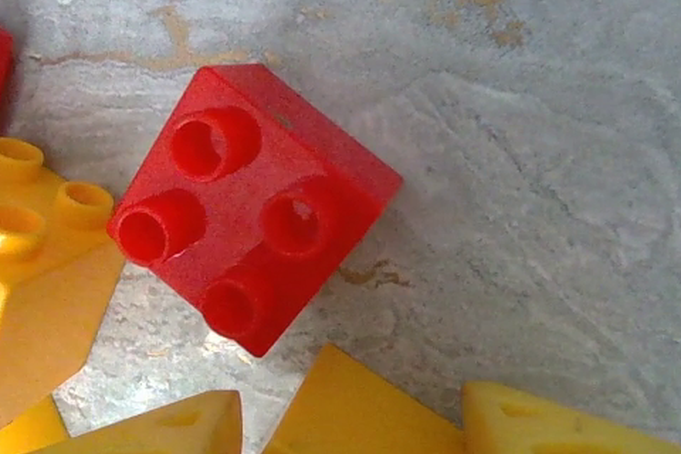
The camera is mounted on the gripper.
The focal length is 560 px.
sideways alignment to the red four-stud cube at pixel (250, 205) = left by 1.4 centimeters
